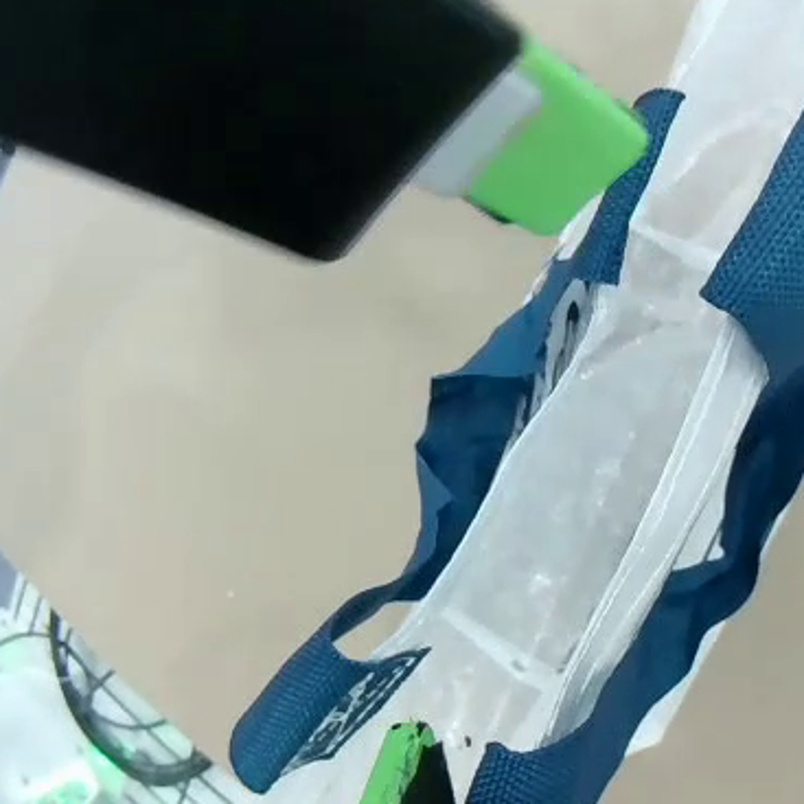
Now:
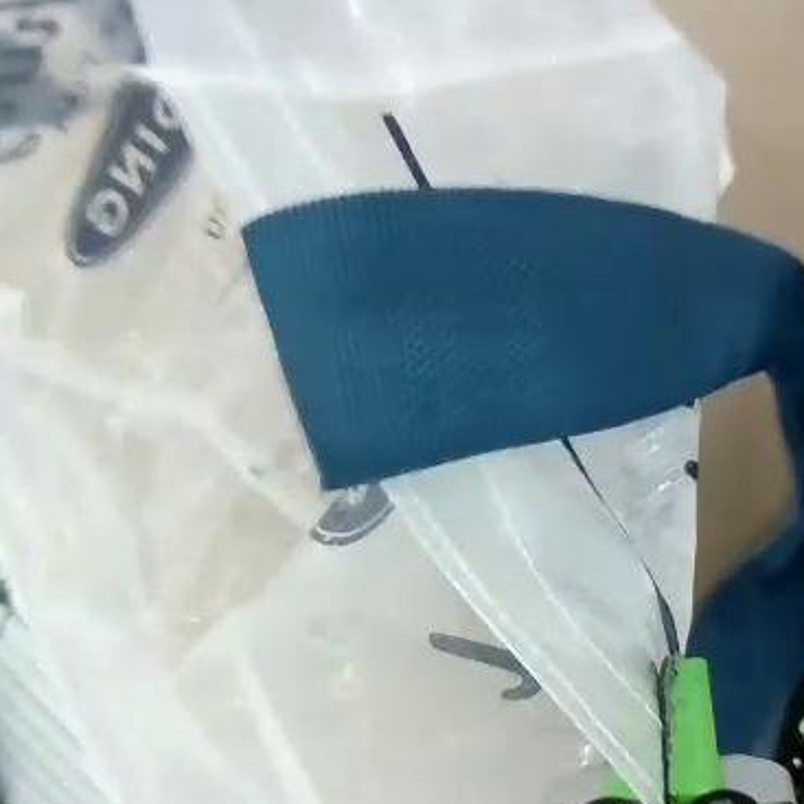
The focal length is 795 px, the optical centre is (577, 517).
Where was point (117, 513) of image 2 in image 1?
hidden
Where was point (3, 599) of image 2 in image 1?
[174, 782]
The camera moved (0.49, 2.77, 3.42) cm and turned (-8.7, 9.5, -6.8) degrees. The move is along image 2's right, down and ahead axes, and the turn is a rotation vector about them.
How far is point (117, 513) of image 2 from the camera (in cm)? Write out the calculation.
Same point in image 1: hidden, so can't triangulate
Depth by eye ≈ 39.5 cm
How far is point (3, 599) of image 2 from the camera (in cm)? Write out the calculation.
Same point in image 1: (174, 782)
Lens distortion: too large to triangulate
Depth by eye ≈ 57.0 cm
